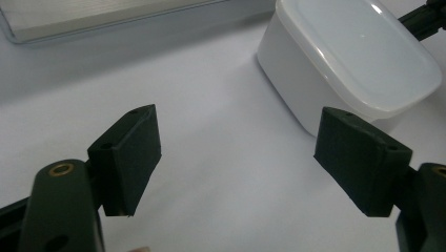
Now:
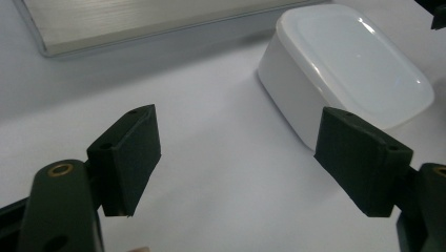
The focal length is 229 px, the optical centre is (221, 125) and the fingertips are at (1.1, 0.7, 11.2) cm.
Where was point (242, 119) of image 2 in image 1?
[241, 107]
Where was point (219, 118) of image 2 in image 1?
[216, 106]
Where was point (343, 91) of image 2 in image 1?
[349, 76]
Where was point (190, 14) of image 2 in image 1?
out of view
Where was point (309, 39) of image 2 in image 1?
[311, 19]
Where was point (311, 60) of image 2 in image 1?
[314, 42]
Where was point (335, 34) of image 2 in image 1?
[338, 13]
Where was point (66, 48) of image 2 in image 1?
[38, 34]
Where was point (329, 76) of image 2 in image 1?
[334, 60]
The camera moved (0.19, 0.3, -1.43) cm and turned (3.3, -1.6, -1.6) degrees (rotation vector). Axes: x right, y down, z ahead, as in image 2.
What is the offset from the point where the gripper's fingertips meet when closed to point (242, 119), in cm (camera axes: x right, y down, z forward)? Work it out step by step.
Match in image 1: (241, 107)
Lens distortion: small
With the camera's turn undone = (241, 107) rotated by (-3.3, 1.6, 1.6) degrees = (248, 121)
Shift in x = 248 − 242 = 6 px, too small to triangulate
Depth ≈ 20.3 cm
Right of the camera = (x − centre x) × depth / focal length = (242 − 221) × 20.3 / 229 = 1.9 cm
Down from the camera = (y − centre y) × depth / focal length = (119 − 125) × 20.3 / 229 = -0.5 cm
Offset = (right, down, depth) − fingertips = (1.9, -0.5, 20.3) − (1.1, 0.7, 11.2) = (0.8, -1.2, 9.1) cm
Between the fingers? no
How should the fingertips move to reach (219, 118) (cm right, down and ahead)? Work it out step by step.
Match in image 1: (216, 106)
Lens distortion: small
With the camera's turn undone = (216, 106) rotated by (-3.3, 1.6, 1.6) degrees = (223, 119)
Shift in x = 223 − 219 = 4 px, too small to triangulate
Depth ≈ 19.6 cm
Right of the camera = (x − centre x) × depth / focal length = (219 − 221) × 19.6 / 229 = -0.2 cm
Down from the camera = (y − centre y) × depth / focal length = (118 − 125) × 19.6 / 229 = -0.6 cm
Offset = (right, down, depth) − fingertips = (-0.2, -0.6, 19.6) − (1.1, 0.7, 11.2) = (-1.3, -1.3, 8.4) cm
Between the fingers? no
